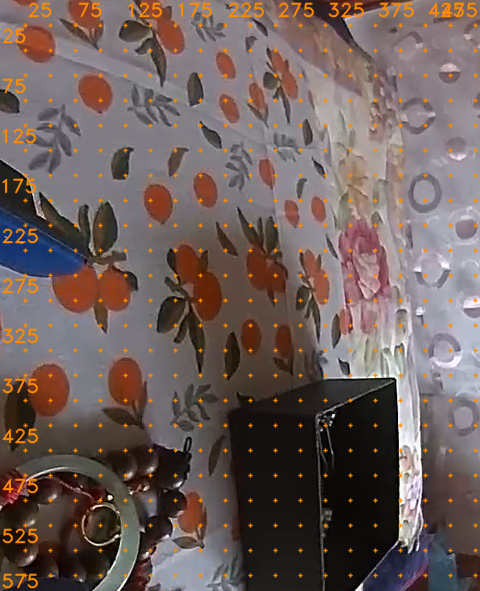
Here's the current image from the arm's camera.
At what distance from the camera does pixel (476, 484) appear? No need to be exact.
6 ft
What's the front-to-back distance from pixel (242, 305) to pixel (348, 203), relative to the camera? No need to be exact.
3 ft
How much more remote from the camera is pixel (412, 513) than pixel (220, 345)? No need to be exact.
3 ft
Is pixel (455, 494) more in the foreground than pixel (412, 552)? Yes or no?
No
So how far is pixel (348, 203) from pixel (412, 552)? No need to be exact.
3 ft
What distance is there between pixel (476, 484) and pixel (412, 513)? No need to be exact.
3 ft
